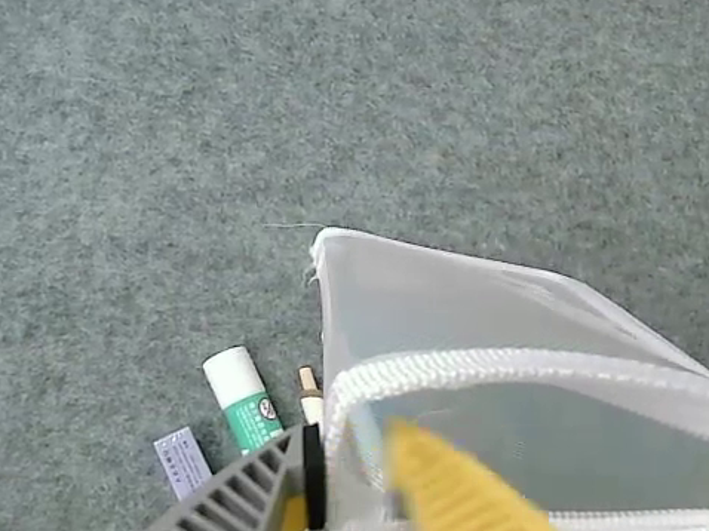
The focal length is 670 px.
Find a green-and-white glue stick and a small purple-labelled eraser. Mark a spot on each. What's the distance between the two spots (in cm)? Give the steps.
Green-and-white glue stick: pixel (242, 417), depth ≈ 27.4 cm
Small purple-labelled eraser: pixel (183, 460), depth ≈ 26.7 cm
Gap in the image plane ≈ 2.7 cm
Depth gap = 27.4 - 26.7 = 0.7 cm
Straight-line distance = √(gap in the image plane² + depth gap²) = √(2.7² + 0.7²) = 2.8 cm
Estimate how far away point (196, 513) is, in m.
0.10
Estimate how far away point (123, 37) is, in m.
0.32
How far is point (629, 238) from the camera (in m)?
0.35
